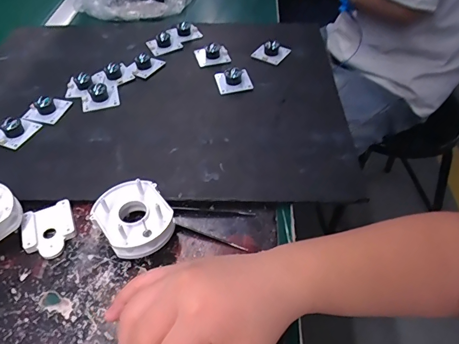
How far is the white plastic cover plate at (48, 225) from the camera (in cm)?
34.6
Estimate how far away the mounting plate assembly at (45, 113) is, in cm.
45.4
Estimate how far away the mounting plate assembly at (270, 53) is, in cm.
53.7
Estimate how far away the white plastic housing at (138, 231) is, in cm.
33.2
